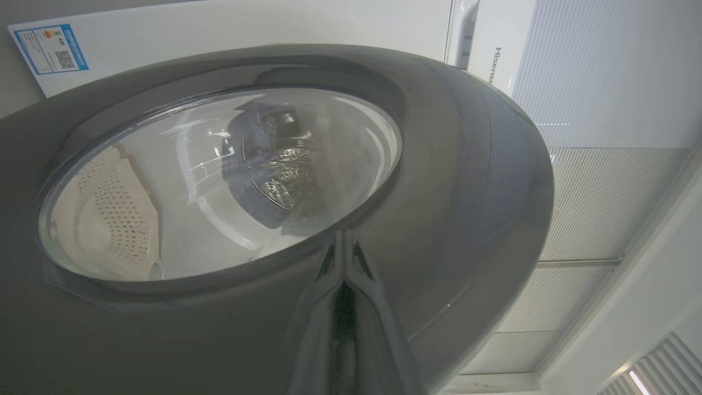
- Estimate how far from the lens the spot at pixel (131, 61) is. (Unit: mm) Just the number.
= 390
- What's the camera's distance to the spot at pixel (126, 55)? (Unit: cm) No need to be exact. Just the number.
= 39
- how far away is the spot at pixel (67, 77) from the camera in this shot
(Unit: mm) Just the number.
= 403
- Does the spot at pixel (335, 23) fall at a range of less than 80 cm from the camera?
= Yes
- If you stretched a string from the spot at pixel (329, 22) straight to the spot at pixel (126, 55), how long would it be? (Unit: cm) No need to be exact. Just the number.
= 31
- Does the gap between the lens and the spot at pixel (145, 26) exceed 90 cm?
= No
